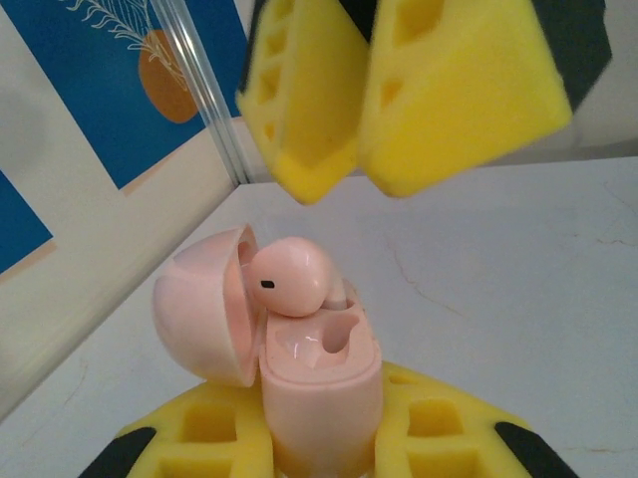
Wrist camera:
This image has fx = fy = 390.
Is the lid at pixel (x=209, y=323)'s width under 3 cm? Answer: Yes.
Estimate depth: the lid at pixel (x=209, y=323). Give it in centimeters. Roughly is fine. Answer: Depth: 7 cm.
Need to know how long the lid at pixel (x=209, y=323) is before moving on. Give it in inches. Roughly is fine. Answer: 1 in.
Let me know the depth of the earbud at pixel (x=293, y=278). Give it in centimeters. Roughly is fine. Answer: Roughly 7 cm from the viewpoint.
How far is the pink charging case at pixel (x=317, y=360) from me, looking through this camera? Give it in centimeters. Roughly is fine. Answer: Approximately 7 cm.
